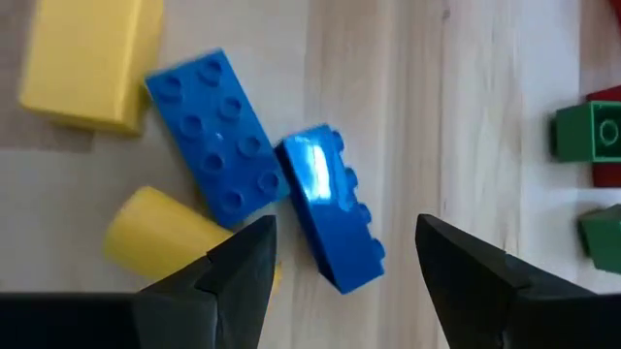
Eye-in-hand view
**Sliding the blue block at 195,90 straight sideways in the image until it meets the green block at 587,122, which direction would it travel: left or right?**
right

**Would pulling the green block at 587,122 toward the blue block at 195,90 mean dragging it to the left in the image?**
yes

